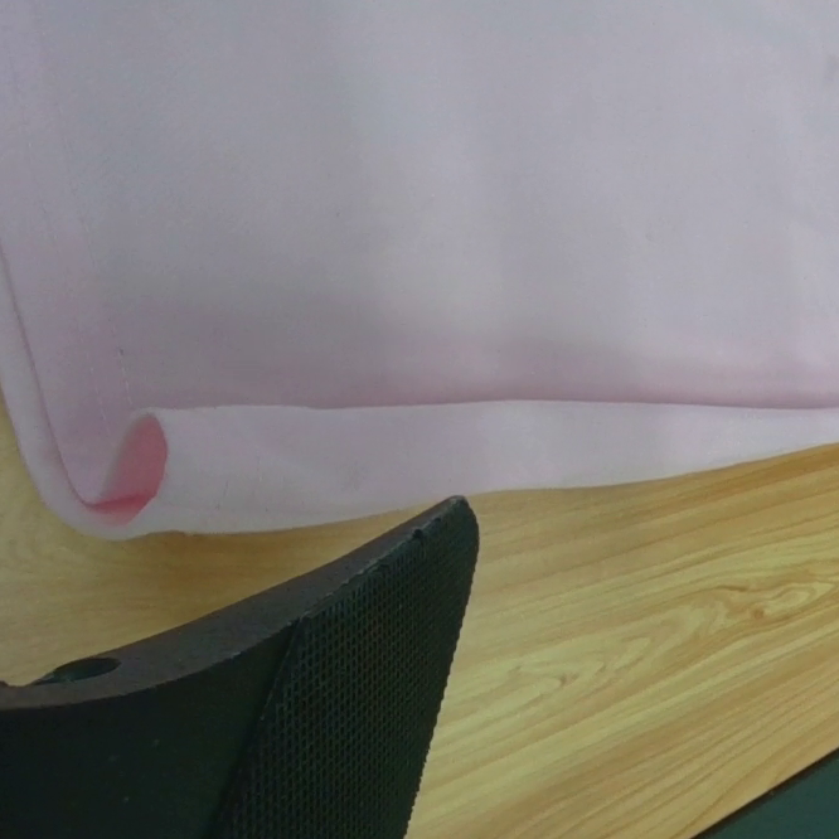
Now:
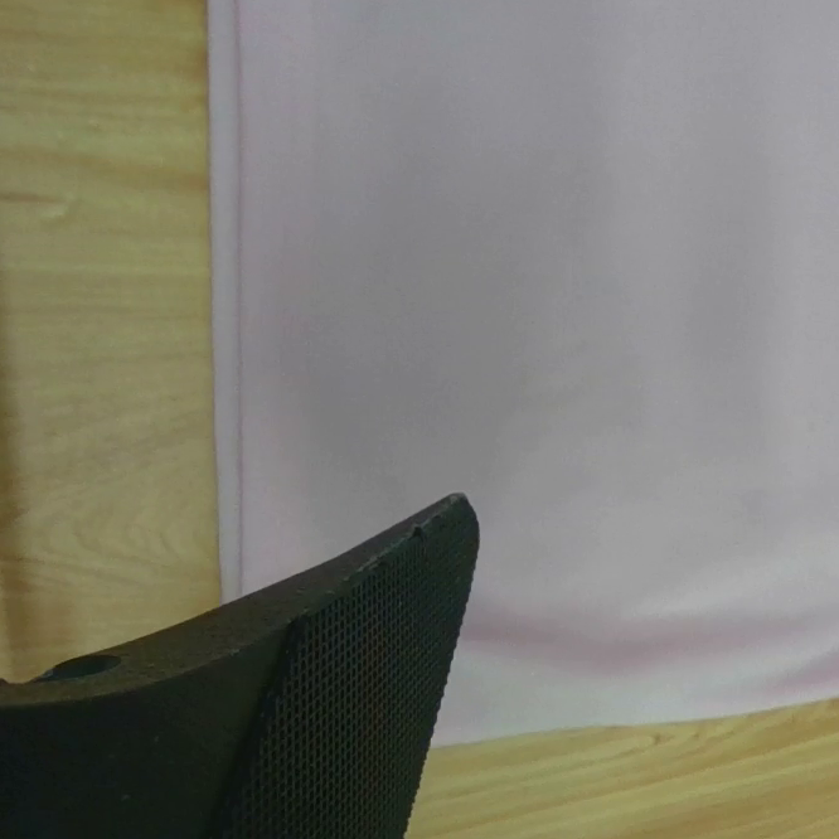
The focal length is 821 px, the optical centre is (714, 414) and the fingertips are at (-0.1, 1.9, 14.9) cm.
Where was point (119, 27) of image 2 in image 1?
out of view
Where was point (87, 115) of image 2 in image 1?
out of view
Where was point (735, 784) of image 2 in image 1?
[651, 710]
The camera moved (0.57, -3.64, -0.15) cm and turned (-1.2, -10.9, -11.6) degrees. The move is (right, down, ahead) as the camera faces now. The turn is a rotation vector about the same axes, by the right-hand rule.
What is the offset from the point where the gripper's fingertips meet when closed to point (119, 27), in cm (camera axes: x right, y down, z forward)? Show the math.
In image 1: out of view, so can't triangulate
Depth by eye ≈ 19.3 cm
Right of the camera ≈ -14.2 cm
Down from the camera ≈ -9.3 cm
From the fingertips = (right, down, depth) - fingertips = (-14.2, -9.3, 19.3) - (-0.1, 1.9, 14.9) = (-14.1, -11.2, 4.4) cm
Between the fingers? no
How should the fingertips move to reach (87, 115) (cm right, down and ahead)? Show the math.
In image 1: out of view, so can't triangulate
Depth by eye ≈ 19.3 cm
Right of the camera ≈ -15.0 cm
Down from the camera ≈ -7.1 cm
From the fingertips = (right, down, depth) - fingertips = (-15.0, -7.1, 19.3) - (-0.1, 1.9, 14.9) = (-14.9, -9.0, 4.4) cm
Between the fingers? no
